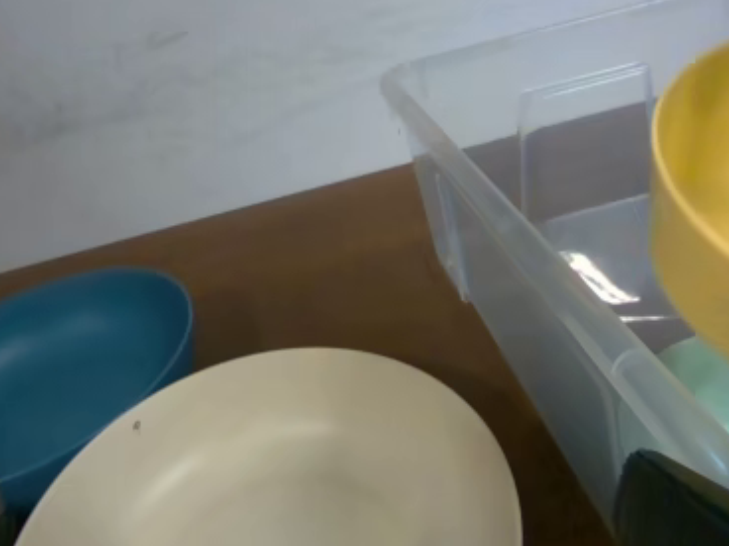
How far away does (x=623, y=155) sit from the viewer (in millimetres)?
476

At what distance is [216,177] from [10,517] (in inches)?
13.84

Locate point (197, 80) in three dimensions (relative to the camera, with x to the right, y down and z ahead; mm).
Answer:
(-146, -169, 549)

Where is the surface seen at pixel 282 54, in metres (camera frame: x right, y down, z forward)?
(-0.072, -0.191, 0.555)

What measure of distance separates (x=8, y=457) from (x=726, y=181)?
0.397 metres

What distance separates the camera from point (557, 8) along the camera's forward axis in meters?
0.589

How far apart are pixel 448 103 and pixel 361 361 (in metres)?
0.198

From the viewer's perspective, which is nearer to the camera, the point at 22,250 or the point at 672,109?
the point at 672,109

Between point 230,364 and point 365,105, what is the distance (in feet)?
1.120

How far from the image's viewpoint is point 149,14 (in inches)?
20.28

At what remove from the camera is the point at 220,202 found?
0.608 meters

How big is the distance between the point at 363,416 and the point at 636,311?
17.5cm

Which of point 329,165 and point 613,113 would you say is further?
point 329,165

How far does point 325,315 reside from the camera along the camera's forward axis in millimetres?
441

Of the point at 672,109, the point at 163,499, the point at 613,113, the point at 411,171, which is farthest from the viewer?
the point at 411,171

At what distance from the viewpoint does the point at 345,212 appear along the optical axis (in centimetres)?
56.6

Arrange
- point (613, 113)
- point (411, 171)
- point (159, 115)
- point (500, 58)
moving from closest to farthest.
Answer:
point (500, 58) → point (613, 113) → point (159, 115) → point (411, 171)

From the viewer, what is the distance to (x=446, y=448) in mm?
279

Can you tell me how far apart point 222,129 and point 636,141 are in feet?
1.118

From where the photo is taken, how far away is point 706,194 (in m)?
0.224

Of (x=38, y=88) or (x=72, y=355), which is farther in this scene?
(x=38, y=88)

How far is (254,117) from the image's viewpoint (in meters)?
0.576

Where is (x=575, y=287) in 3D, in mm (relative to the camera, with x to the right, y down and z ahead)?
(59, 4, 187)
